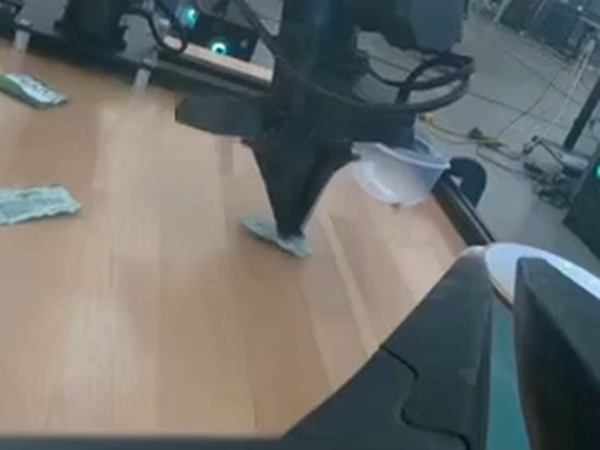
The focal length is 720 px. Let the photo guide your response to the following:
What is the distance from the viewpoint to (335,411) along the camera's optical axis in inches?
2.60

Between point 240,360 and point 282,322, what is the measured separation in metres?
0.05

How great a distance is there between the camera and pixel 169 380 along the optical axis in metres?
0.38

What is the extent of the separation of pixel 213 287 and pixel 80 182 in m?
0.13

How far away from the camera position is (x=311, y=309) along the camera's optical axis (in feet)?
1.58

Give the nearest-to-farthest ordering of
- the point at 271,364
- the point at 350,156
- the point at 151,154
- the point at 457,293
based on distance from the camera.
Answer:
the point at 457,293 < the point at 271,364 < the point at 350,156 < the point at 151,154

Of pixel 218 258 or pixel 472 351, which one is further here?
pixel 218 258

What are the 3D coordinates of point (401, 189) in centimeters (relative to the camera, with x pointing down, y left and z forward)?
(-3.5, -10.1, 70.1)

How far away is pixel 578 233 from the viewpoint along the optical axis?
136.57 inches

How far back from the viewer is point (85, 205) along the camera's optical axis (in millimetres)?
499

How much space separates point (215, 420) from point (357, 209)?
325 mm

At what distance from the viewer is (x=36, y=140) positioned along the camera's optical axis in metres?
0.55

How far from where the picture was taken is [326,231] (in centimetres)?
59.2

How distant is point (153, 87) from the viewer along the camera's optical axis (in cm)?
73.6

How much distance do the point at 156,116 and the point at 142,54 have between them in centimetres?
10.7

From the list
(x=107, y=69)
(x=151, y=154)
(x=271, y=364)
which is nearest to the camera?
(x=271, y=364)

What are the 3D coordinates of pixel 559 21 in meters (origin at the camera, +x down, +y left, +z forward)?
(-1.415, -1.794, 4.724)

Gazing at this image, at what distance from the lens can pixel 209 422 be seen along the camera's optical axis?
14.33 inches

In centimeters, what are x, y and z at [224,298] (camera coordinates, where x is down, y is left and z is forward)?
(4.4, 4.4, 45.9)

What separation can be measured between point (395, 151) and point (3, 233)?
1.171 feet

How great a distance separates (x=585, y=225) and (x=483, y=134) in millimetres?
1067

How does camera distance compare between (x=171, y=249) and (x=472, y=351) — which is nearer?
(x=472, y=351)
